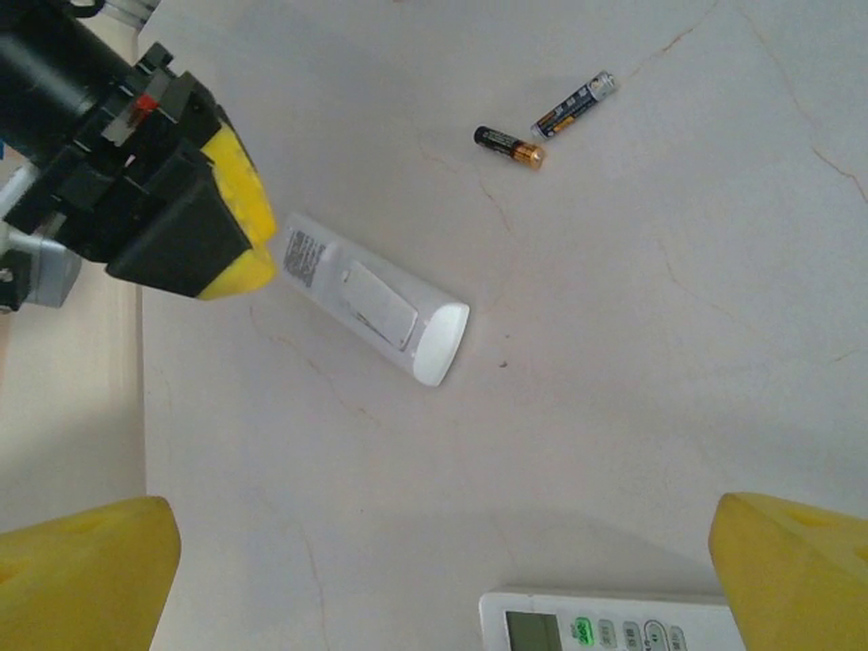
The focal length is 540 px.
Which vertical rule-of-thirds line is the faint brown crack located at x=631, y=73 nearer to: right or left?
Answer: right
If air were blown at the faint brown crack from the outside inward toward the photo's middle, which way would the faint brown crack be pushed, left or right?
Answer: left
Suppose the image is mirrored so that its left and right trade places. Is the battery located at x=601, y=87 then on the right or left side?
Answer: left
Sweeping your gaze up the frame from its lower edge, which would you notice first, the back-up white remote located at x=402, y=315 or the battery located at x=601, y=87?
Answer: the back-up white remote
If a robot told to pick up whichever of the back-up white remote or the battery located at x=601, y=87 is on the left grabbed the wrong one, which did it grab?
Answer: the battery
